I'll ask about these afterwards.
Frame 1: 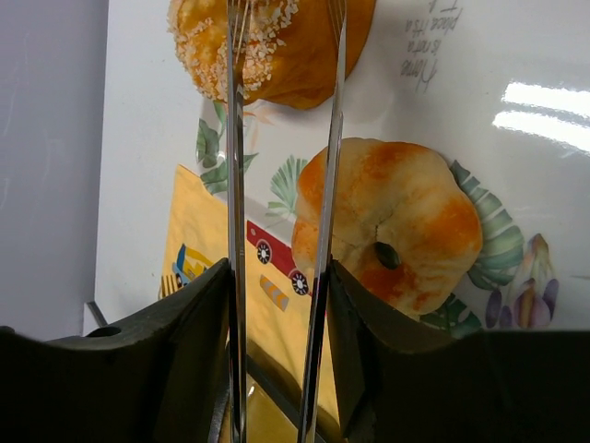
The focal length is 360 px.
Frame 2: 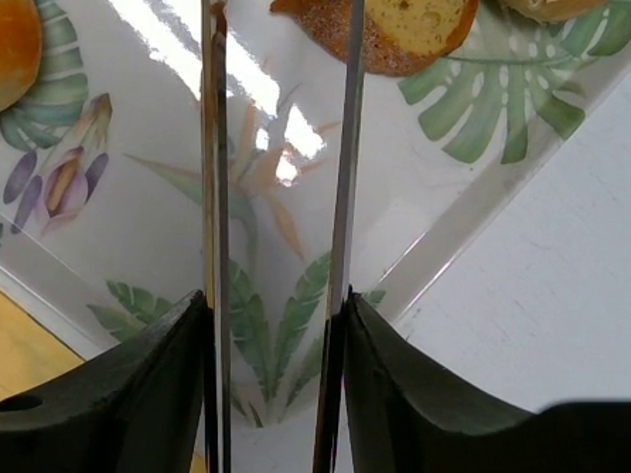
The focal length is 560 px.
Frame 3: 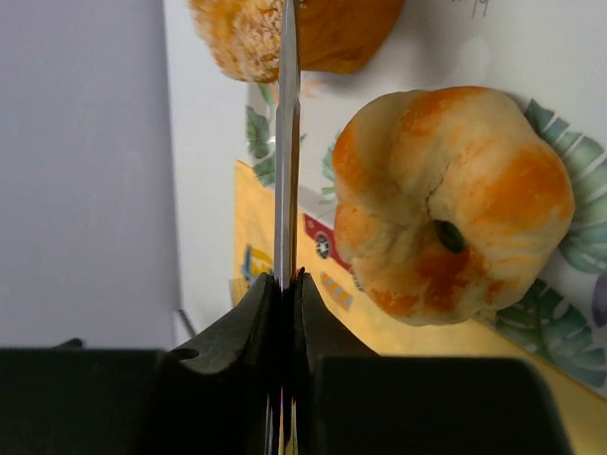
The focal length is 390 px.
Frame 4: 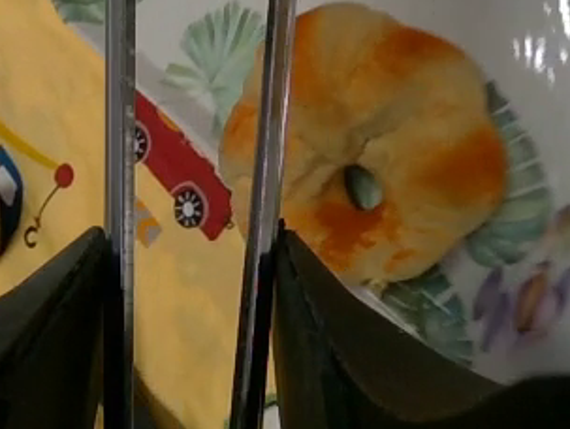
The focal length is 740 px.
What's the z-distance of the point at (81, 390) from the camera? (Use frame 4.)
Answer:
11.2 centimetres.
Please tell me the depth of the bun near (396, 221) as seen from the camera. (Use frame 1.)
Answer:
18.4 centimetres.
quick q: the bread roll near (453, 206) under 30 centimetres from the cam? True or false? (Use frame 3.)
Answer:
True.
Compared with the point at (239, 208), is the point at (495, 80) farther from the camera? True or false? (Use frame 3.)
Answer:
False.
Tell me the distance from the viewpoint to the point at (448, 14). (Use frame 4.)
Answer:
29.6 centimetres.
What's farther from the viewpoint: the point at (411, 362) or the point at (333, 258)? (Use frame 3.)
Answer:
The point at (333, 258).
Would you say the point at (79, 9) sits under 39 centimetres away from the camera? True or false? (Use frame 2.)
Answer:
True.
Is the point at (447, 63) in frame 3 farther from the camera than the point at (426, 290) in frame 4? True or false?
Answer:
False.
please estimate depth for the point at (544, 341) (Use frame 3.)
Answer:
16.1 centimetres.
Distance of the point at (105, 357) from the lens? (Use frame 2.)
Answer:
9.6 centimetres.
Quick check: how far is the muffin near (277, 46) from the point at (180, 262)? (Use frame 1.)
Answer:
32.2 centimetres.
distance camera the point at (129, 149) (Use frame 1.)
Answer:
54.4 centimetres.
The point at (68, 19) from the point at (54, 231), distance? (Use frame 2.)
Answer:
7.9 centimetres.
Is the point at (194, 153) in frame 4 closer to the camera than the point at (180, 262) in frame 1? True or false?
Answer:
True.
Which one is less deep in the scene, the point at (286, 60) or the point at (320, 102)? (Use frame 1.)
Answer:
The point at (286, 60).
